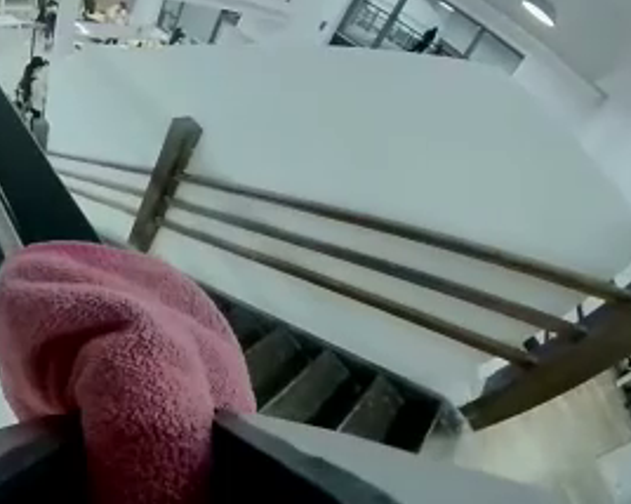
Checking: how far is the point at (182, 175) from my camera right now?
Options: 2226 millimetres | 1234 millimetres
2226 millimetres
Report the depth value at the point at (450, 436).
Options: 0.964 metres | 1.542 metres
1.542 metres
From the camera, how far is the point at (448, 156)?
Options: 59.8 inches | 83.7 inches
59.8 inches
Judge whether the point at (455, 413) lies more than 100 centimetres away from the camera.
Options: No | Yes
Yes
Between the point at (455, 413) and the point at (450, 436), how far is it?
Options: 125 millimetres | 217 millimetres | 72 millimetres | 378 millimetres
125 millimetres
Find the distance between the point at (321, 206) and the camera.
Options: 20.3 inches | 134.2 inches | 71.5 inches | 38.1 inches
71.5 inches
